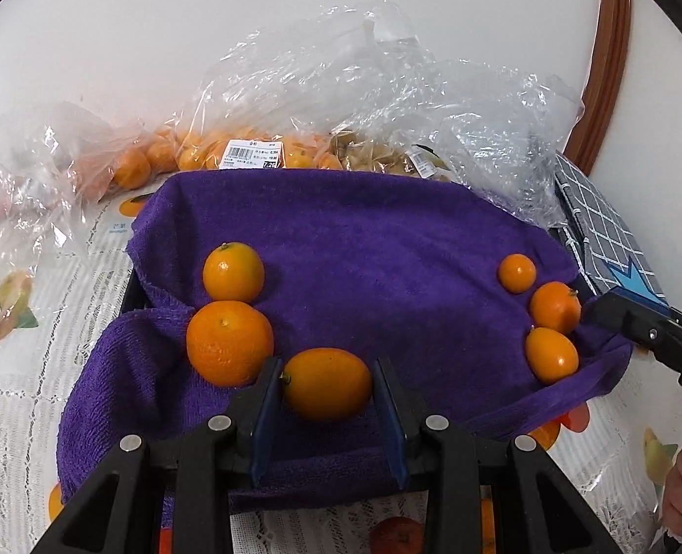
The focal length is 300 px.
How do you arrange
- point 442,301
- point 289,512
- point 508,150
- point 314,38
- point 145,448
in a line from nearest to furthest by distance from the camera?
1. point 145,448
2. point 289,512
3. point 442,301
4. point 314,38
5. point 508,150

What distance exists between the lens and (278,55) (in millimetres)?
256

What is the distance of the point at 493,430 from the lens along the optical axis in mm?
101

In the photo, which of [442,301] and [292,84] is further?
[292,84]

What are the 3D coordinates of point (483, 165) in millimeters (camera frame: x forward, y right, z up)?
(292, 158, 124)

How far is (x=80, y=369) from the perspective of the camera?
11.2cm

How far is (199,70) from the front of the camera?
27.1 cm

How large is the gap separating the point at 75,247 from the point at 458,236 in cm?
33.0

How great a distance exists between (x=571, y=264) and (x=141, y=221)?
0.34 meters

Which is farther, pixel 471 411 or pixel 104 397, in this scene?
pixel 471 411

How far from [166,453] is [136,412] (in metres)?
0.04

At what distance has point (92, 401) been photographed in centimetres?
7.6

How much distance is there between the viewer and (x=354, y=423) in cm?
12.7

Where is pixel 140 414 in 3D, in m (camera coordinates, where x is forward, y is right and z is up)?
(0.091, -0.078, -0.053)

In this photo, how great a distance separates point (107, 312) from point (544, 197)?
1.328 feet

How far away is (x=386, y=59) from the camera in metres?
0.29

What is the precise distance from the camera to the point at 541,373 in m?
0.15

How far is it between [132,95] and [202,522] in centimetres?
42.3

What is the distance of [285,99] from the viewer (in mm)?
282

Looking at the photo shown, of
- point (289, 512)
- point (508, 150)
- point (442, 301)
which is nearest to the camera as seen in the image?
point (289, 512)

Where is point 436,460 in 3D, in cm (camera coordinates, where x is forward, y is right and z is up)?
(6.7, 2.6, -4.8)

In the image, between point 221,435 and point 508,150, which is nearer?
point 221,435
